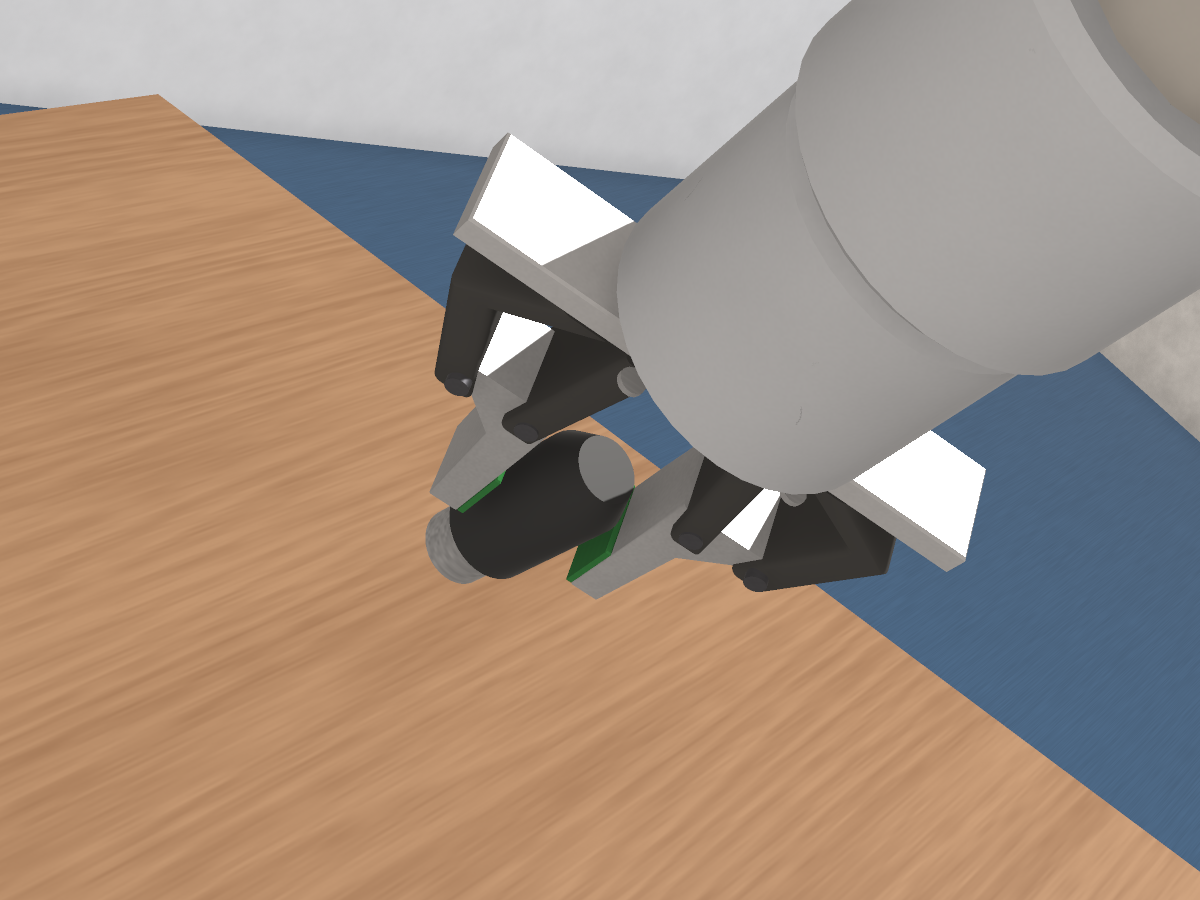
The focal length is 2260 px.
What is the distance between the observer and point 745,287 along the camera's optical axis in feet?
1.121

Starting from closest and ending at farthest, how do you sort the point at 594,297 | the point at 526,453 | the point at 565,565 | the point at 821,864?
the point at 594,297 → the point at 526,453 → the point at 821,864 → the point at 565,565

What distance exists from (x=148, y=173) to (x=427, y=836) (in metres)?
0.303

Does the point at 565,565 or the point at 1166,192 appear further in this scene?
the point at 565,565

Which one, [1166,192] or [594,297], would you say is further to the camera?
[594,297]

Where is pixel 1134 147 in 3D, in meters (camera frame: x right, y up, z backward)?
(0.068, 0.038, -0.287)

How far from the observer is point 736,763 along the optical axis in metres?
0.605

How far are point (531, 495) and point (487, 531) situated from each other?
0.015 meters

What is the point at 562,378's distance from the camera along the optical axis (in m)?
0.393

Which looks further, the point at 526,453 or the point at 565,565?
the point at 565,565

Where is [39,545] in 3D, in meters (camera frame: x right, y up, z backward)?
(-0.138, -0.024, -0.557)

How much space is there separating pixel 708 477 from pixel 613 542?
0.103 feet

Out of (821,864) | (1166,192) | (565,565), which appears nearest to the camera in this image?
(1166,192)

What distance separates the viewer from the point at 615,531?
0.429 m

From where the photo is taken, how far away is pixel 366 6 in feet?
8.786

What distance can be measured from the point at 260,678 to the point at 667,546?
6.55 inches

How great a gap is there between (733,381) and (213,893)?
19.8 cm

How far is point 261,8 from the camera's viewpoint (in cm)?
259.9

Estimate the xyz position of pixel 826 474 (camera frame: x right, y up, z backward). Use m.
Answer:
(0.037, -0.004, -0.366)

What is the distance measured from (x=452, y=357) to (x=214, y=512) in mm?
225

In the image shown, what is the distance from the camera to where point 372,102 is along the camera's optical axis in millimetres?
2776

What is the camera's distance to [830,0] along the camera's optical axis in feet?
10.157

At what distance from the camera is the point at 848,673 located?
2.192 ft
